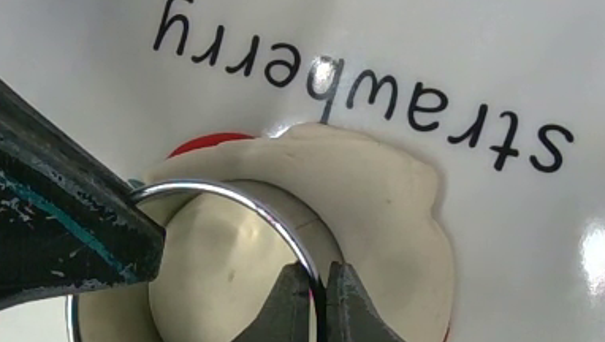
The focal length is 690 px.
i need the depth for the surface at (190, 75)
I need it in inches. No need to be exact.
7 in.
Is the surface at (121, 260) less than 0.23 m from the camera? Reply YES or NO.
YES.
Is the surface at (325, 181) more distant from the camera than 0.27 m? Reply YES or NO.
NO.
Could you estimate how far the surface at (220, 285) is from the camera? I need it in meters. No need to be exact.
0.18 m.
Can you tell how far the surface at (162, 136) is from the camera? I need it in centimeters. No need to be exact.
18 cm.
